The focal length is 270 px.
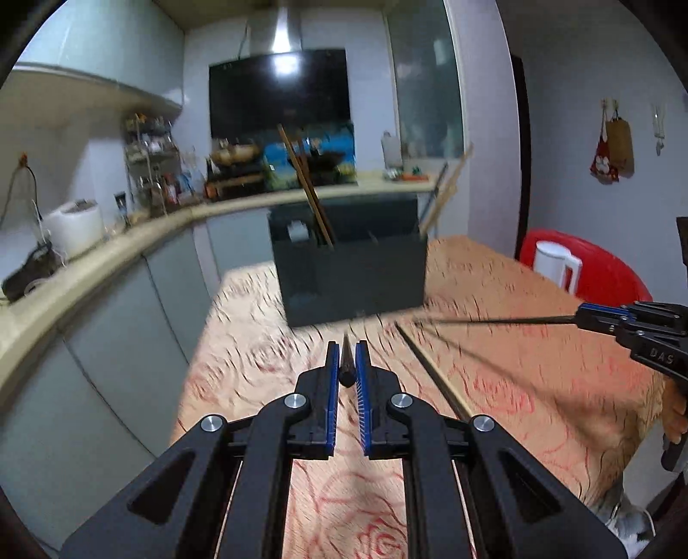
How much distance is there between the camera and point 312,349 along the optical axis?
1.092 ft

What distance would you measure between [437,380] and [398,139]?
5.393 feet

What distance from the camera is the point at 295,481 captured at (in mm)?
172

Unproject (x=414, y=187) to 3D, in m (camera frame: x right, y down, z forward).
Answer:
(0.343, -0.472, 1.186)

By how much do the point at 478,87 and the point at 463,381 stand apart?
113.2 centimetres

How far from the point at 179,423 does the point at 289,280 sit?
22.5cm

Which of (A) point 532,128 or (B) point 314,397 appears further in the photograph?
(A) point 532,128

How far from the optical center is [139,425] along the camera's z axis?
1.577 feet

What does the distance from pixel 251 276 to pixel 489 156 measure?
3.351 feet

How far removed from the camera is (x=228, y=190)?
4.103 feet

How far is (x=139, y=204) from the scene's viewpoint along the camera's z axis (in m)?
1.061

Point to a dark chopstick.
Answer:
(346, 359)

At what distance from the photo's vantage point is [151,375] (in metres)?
0.616

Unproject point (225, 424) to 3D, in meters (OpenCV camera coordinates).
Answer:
(-0.035, 0.042, 0.066)

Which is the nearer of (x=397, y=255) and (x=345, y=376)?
(x=345, y=376)

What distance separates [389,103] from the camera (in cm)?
145.7

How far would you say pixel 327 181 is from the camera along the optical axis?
4.294 feet

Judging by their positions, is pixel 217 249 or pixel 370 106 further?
pixel 370 106
